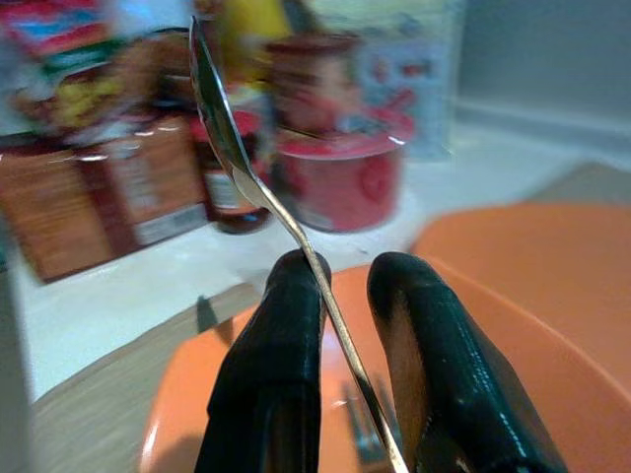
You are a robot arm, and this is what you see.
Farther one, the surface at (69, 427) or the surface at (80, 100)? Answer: the surface at (80, 100)
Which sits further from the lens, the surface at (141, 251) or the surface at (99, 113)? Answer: the surface at (141, 251)
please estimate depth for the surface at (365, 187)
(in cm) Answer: 36.0 centimetres
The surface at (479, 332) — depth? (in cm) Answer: 6.8 centimetres
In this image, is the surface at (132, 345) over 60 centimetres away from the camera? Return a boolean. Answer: false
